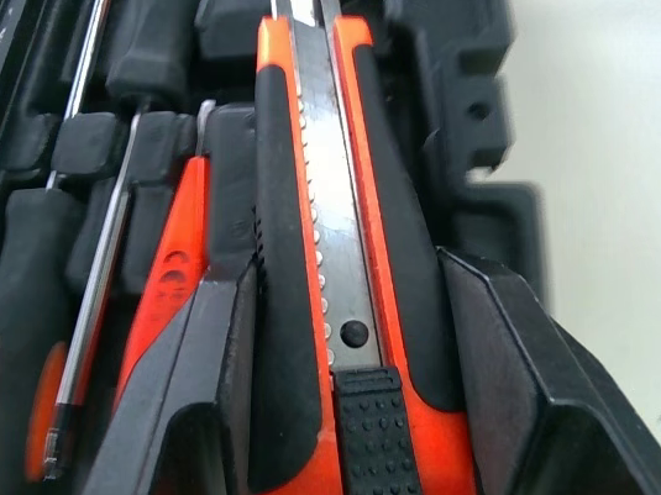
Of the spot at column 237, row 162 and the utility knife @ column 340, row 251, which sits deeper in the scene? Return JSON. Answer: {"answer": "spot at column 237, row 162"}
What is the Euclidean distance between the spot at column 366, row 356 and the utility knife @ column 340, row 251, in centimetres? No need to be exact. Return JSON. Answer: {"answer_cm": 2}
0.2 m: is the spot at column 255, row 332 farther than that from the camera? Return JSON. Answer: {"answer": false}
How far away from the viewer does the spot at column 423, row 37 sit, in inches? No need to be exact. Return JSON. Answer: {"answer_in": 5}
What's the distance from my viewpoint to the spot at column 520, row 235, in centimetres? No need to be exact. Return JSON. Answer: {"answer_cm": 10}
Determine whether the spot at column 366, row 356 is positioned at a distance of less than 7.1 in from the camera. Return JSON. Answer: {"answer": true}
